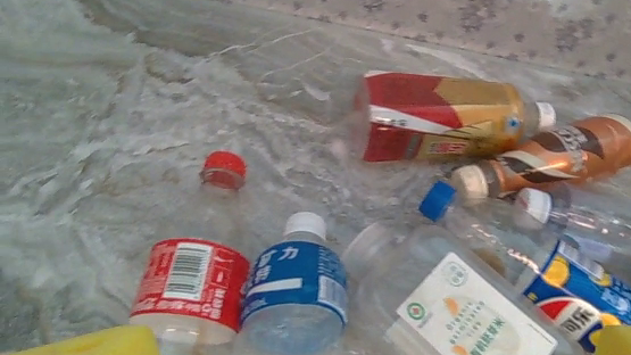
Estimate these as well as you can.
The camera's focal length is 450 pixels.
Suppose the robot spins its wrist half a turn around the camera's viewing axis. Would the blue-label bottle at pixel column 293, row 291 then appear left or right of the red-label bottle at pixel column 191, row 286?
Left
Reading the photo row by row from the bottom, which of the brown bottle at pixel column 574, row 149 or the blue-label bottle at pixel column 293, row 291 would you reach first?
The blue-label bottle
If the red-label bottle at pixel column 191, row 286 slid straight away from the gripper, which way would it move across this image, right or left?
Left
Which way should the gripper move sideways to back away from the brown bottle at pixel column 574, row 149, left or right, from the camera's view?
Left
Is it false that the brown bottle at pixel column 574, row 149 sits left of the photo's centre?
Yes
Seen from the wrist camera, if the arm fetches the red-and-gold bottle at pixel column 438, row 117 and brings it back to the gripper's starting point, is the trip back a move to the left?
Yes
